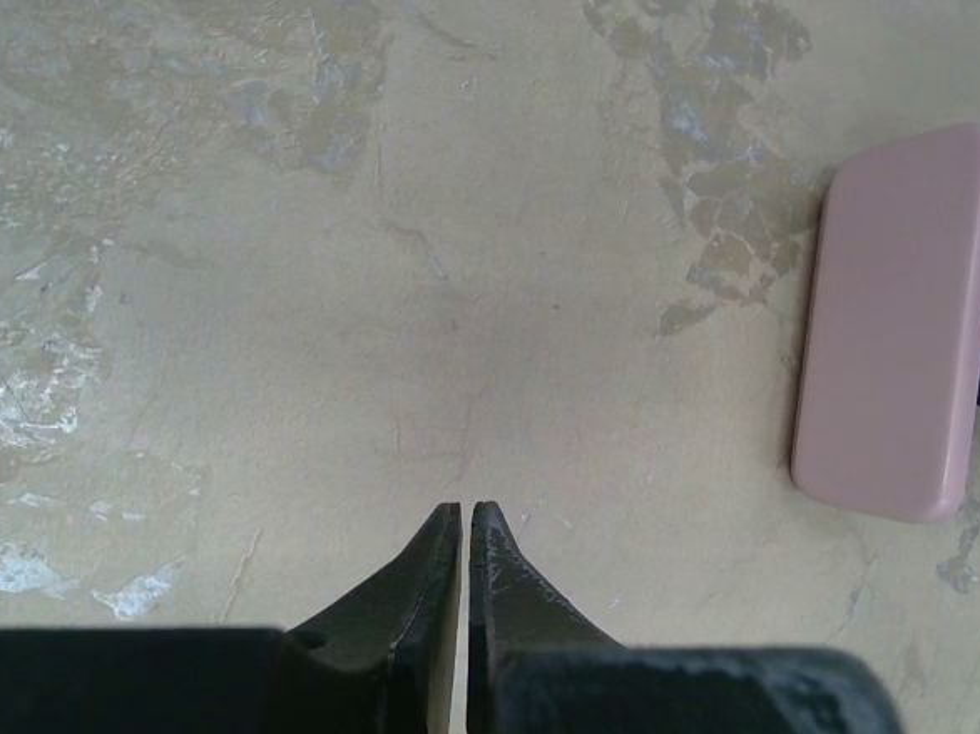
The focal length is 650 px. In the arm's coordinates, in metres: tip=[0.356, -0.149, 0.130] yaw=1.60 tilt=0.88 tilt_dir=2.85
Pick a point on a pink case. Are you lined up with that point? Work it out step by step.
Pink case: pixel (913, 208)
Going straight down, the gripper lands at: (374, 468)
Error right in the picture ≈ 0.211 m
Error up in the picture ≈ 0.109 m
Picture right, in the arm's axes = (cos(yaw), sin(yaw)) = (cos(1.60), sin(1.60)) = (-0.029, 1.000)
Picture up, in the arm's axes = (-sin(yaw), cos(yaw)) = (-1.000, -0.029)
Move = error right × picture right + error up × picture up = 0.211 × (-0.029, 1.000) + 0.109 × (-1.000, -0.029) = (-0.115, 0.208) m
New position = tip + move = (0.356, -0.149) + (-0.115, 0.208) = (0.241, 0.059) m
Distance to move = √((-0.115)² + 0.208²) = 0.238 m
Lined up (within 0.02 m)? 0.238 ≥ 0.02, so no
